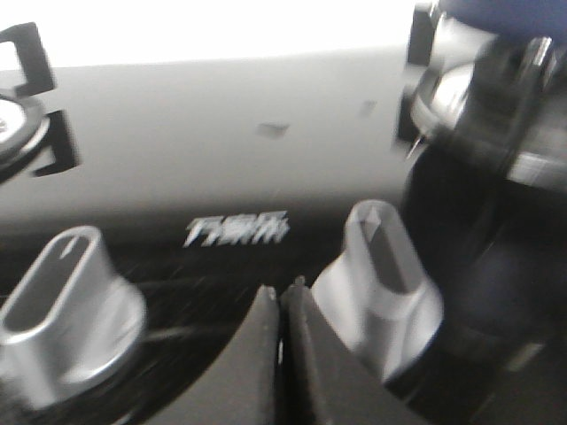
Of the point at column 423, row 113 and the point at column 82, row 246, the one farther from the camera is the point at column 423, row 113.
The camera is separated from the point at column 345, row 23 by 524 mm.
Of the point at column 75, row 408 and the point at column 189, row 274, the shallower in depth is the point at column 75, row 408.
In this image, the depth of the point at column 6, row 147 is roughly 261 mm.
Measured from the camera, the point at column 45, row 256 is 132 mm away.
